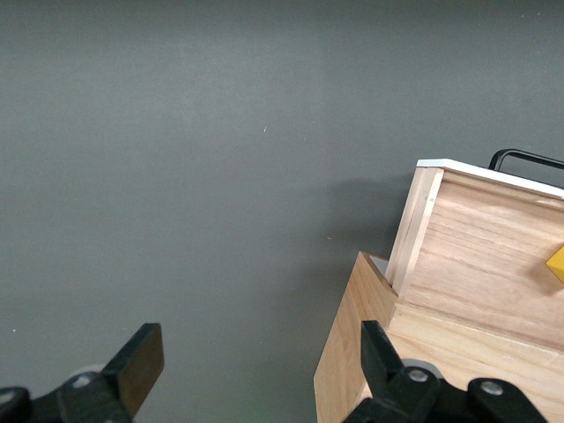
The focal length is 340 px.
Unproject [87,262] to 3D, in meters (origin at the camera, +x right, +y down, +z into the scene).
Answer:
(-0.348, 0.083, 0.598)

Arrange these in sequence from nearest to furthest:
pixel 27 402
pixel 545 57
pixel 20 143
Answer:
1. pixel 27 402
2. pixel 545 57
3. pixel 20 143

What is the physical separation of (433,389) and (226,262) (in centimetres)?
51.4

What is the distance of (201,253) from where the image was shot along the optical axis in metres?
0.590

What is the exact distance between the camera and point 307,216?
572 millimetres

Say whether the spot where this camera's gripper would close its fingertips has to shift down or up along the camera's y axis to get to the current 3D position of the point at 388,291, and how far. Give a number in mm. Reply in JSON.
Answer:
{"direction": "down", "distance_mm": 30}

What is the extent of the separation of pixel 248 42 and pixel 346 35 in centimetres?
14.9

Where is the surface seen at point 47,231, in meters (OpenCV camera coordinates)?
(-0.413, 0.028, 0.588)

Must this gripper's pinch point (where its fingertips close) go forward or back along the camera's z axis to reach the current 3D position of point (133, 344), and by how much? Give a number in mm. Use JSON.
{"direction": "back", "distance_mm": 34}

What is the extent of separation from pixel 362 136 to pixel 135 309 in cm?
49.9

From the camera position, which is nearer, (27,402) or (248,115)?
(27,402)

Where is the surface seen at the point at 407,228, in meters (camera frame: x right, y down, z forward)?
(0.154, 0.017, 0.427)

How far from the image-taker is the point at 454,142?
54.3cm

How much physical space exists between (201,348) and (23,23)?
603 millimetres

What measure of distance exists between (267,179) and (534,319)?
0.434m

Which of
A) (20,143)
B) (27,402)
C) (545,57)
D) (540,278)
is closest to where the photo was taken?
(27,402)

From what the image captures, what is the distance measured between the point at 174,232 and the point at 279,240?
0.180 meters

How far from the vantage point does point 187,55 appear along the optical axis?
0.525 meters

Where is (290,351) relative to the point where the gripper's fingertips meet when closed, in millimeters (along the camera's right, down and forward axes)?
(21, 187, 460)

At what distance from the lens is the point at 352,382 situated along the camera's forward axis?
0.430m

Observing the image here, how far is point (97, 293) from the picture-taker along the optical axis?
61.0 cm

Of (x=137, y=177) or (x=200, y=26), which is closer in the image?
(x=200, y=26)

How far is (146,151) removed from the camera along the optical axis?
21.88 inches

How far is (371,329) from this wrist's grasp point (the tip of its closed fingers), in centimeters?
5.5

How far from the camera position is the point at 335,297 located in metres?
0.601

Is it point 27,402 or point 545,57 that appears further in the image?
point 545,57

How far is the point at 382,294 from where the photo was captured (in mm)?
423
